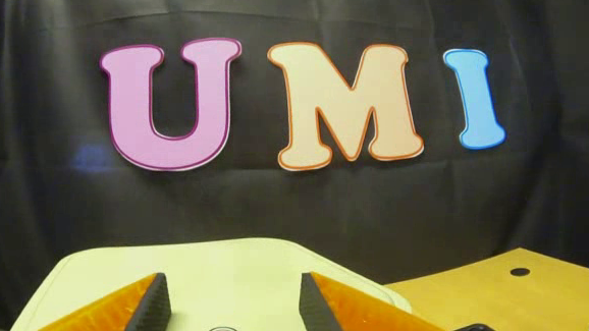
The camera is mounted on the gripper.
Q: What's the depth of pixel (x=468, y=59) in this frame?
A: 70.8 centimeters
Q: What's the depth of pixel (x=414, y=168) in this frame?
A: 69.5 centimeters
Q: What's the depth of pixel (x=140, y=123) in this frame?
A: 57.4 centimeters
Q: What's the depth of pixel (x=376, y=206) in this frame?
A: 68.2 centimeters
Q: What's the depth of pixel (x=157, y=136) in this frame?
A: 58.2 centimeters
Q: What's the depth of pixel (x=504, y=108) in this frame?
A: 72.7 centimeters
